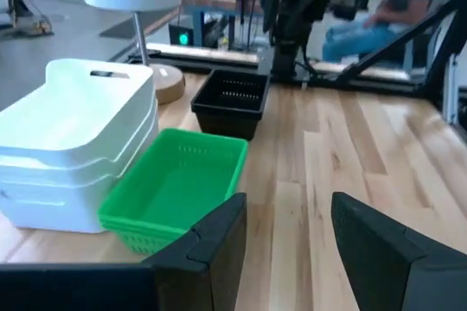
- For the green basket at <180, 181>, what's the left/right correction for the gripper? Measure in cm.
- Close to 13.3 cm left.
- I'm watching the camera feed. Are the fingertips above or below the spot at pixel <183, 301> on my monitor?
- In the 2D image, the fingertips are above the spot at pixel <183, 301>.
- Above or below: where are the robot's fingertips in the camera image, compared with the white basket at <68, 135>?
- In the camera image, the robot's fingertips are below the white basket at <68, 135>.
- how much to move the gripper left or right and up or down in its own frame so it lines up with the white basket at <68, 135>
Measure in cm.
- It's 29.2 cm left and 4.8 cm down.
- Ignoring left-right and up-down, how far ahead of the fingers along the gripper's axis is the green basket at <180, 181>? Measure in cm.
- Roughly 25.8 cm.
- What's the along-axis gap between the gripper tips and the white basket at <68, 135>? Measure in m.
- About 0.281 m.
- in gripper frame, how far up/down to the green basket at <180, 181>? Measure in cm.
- It's 10.9 cm down.
